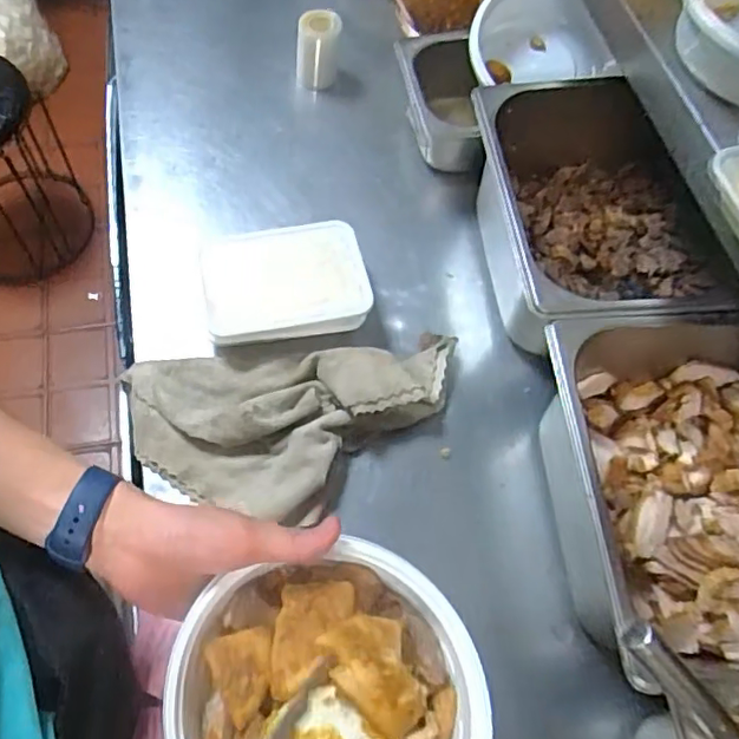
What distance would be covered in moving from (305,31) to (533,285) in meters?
0.443

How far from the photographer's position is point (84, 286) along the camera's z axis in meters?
1.492

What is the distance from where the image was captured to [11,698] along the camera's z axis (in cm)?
33.7

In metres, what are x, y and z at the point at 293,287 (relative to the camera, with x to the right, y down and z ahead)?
(-0.080, -0.084, 0.659)

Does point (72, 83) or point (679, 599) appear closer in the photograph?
point (679, 599)

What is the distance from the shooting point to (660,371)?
643 millimetres

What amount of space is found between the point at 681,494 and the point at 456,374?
0.706ft

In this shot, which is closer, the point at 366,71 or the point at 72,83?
the point at 366,71

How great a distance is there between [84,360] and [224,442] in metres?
1.042

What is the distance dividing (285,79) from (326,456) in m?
0.498

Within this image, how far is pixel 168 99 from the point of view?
0.782m

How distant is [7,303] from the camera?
1.481m

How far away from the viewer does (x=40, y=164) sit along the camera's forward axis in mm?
1643

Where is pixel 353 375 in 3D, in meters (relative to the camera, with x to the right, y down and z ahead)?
(-0.020, 0.004, 0.628)

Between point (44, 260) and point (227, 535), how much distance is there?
4.470 feet

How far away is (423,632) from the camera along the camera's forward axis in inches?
16.20

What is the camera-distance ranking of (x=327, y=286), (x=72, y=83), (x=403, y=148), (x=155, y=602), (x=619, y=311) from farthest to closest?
(x=72, y=83) > (x=403, y=148) > (x=327, y=286) > (x=619, y=311) > (x=155, y=602)

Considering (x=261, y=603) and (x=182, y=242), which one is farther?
(x=182, y=242)

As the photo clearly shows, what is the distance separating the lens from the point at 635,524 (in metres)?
0.610

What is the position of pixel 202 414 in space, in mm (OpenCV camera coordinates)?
(-163, 42, 623)

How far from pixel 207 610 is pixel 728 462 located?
47.0 centimetres

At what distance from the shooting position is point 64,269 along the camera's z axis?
149.1cm

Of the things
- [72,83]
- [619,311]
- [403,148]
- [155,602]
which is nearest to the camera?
[155,602]
